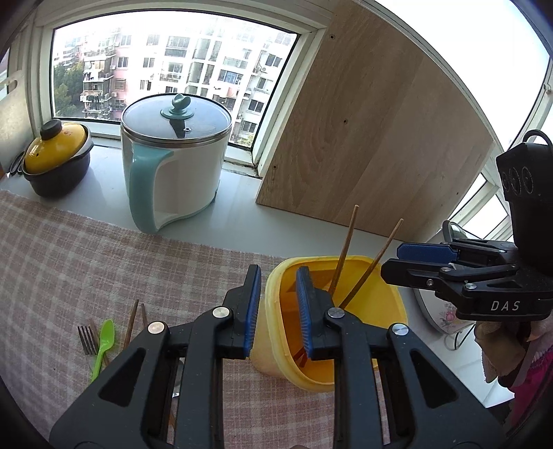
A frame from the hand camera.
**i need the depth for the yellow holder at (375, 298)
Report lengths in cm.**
Approximately 21.4 cm.

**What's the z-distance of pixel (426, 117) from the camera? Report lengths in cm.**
About 30.4 cm from the camera.

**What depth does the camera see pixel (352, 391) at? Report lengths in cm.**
Around 4.0 cm.

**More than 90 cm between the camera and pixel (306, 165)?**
Nope.

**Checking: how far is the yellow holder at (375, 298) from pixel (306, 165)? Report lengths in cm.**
About 24.7 cm, straight-line.

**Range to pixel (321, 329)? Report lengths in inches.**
About 2.8 in from the camera.

